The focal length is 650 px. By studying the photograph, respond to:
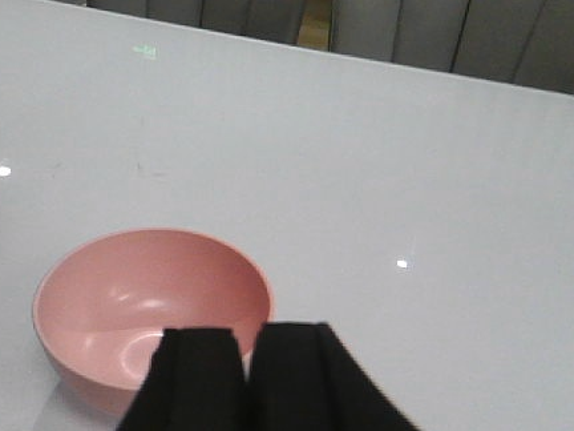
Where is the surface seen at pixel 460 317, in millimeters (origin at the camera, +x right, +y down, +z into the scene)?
(123, 73, 486)

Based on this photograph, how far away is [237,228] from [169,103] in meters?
0.242

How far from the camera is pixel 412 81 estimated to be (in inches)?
33.53

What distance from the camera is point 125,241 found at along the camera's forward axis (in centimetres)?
42.1

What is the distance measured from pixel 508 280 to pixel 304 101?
33.2cm

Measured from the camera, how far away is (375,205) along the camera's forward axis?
0.596 meters

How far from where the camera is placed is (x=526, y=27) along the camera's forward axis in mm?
1241

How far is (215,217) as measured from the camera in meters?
0.550

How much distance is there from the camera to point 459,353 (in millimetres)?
456

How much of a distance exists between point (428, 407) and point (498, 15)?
102.7cm

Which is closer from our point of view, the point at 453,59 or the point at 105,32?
the point at 105,32

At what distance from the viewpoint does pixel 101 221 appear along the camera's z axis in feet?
1.718

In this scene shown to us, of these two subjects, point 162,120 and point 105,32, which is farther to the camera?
point 105,32

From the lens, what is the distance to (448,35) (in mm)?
1304

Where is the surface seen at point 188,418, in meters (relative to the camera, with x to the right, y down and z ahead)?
(-0.014, 0.028, 0.090)

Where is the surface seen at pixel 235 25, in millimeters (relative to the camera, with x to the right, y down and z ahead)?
(-109, -406, 1389)

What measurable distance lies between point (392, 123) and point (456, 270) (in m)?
0.258

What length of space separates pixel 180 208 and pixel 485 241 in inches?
10.24

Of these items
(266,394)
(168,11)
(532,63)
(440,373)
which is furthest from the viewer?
(168,11)

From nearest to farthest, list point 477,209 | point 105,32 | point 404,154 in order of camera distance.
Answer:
point 477,209 → point 404,154 → point 105,32

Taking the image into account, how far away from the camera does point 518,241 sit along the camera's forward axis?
0.578m

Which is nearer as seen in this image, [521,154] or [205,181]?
[205,181]

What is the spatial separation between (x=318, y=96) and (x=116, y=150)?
0.270 meters
